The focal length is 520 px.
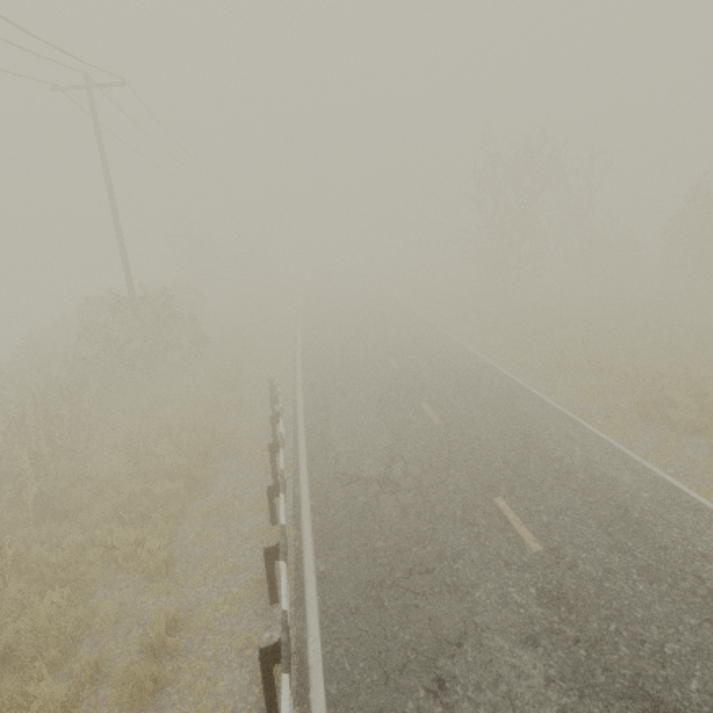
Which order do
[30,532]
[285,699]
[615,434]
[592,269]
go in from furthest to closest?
[592,269]
[615,434]
[30,532]
[285,699]

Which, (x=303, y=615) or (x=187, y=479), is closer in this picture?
(x=303, y=615)

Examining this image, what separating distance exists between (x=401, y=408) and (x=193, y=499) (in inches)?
242

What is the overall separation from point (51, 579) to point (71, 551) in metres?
1.16

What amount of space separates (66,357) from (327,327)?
1224cm

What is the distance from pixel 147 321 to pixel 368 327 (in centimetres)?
1060

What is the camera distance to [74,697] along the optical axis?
7.33 m

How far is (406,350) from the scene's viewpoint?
73.5ft

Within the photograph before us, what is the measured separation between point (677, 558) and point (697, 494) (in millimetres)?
2350

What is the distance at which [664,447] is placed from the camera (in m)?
11.9

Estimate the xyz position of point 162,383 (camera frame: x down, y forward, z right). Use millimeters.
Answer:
(1000, 22285, -7649)

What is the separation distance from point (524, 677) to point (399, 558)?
114 inches

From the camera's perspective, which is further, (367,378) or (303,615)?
(367,378)

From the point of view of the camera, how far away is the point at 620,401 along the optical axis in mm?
14916

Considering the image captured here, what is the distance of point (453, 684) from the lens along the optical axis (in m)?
6.44

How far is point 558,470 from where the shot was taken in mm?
10937

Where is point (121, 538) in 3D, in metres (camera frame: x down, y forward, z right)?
(3.31, 10.52, -4.24)

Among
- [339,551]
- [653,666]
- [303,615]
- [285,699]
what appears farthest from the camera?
[339,551]

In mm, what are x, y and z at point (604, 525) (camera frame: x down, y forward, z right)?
(2919, 8874, 4316)

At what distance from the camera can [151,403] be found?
18519 millimetres

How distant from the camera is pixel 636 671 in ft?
20.1

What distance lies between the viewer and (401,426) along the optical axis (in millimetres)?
14289
